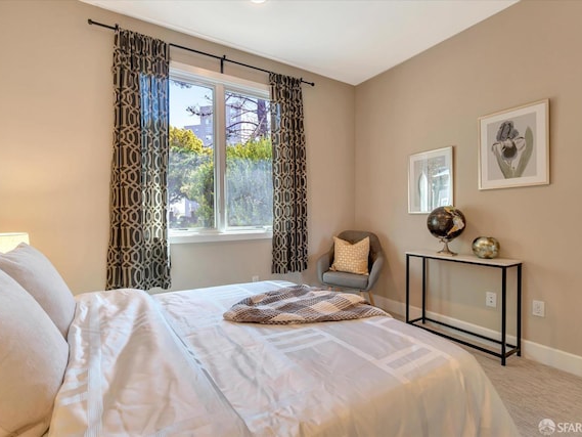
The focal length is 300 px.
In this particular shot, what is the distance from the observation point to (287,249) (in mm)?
3387

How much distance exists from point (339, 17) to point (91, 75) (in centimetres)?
215

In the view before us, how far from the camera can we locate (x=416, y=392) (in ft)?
3.12

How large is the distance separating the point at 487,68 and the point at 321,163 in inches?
72.1

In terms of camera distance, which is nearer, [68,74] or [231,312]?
[231,312]

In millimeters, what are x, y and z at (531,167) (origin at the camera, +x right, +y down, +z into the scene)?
(1909, -406, 2432)

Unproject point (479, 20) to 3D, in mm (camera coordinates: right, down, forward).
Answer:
(1677, -1764, 2713)

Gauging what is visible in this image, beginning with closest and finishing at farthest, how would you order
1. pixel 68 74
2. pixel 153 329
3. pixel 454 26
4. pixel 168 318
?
pixel 153 329 < pixel 168 318 < pixel 68 74 < pixel 454 26

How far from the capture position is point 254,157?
11.0ft

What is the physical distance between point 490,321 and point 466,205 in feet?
3.48

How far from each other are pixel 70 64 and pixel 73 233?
135 centimetres

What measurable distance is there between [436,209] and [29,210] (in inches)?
136

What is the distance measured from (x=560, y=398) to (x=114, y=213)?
3.43 metres

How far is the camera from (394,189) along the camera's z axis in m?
3.54

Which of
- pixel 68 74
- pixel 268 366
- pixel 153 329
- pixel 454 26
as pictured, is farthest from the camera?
pixel 454 26

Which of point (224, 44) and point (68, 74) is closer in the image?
point (68, 74)

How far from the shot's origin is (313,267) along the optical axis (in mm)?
3659

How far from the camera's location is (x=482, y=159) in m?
2.72

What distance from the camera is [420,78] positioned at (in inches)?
127

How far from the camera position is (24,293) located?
94 centimetres

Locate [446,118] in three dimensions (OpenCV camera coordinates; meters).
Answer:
(1.54, -1.00, 3.01)

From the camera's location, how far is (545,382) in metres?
2.12

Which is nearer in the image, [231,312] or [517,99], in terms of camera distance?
[231,312]
